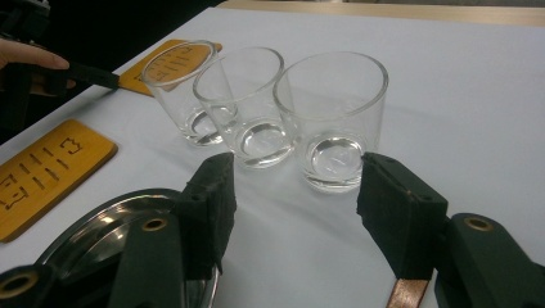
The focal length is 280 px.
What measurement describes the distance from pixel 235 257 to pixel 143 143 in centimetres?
19.4

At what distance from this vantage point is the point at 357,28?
0.383 m

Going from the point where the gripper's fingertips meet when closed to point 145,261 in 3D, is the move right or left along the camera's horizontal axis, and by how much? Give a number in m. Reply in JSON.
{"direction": "left", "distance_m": 0.034}

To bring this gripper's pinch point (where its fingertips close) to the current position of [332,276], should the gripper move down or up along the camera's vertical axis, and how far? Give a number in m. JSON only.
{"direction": "down", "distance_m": 0.073}

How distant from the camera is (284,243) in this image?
0.205m

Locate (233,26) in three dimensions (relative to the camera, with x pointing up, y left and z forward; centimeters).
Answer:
(22.7, 6.9, 49.1)

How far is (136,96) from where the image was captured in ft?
1.327

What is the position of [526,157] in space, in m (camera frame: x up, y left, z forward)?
(-0.002, -0.188, 0.206)

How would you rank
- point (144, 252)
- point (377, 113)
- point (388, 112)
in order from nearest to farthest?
point (144, 252), point (377, 113), point (388, 112)

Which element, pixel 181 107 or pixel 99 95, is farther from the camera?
pixel 99 95

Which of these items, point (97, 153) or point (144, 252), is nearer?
point (144, 252)

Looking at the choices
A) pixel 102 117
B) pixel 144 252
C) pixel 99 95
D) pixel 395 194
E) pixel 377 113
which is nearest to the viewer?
pixel 144 252

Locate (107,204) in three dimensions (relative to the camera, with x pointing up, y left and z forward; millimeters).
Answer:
(-38, 124, 208)

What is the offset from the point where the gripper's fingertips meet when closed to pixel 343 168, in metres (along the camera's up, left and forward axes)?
(-0.004, -0.042, 0.088)

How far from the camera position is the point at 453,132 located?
23.5 centimetres

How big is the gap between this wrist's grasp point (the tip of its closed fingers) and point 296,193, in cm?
12.2

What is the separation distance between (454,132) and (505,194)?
0.064m

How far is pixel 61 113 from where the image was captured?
426 millimetres

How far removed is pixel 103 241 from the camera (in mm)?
208

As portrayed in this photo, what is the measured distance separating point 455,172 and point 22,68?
465 millimetres

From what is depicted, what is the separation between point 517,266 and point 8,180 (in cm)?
45.4

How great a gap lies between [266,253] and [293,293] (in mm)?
34

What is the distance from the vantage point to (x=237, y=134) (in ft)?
0.733

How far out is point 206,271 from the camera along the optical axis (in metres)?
0.075

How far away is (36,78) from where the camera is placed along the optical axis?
1.145 feet

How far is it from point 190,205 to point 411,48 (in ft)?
1.127

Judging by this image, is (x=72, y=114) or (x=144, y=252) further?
(x=72, y=114)
